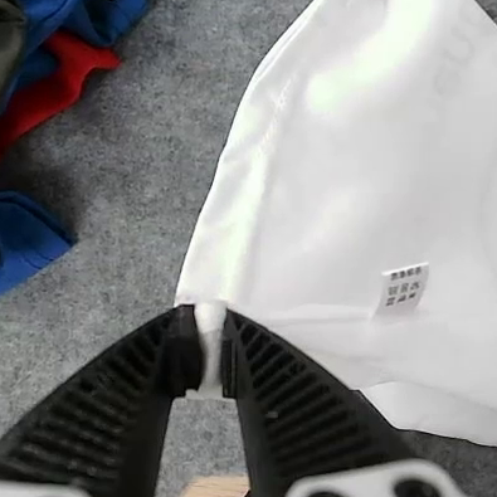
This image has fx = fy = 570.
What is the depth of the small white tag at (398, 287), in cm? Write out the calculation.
Real size ≈ 1.5 cm
Edges: (383, 285), (422, 292)
Size in pixels = √((422 − 383)² + (292 − 285)²) = 40 px
Depth = focal length × real size / size in pixels = 570 × 1.5 / 40 = 21.4 cm
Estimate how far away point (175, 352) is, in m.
0.114
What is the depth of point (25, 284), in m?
0.255
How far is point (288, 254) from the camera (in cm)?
20.6
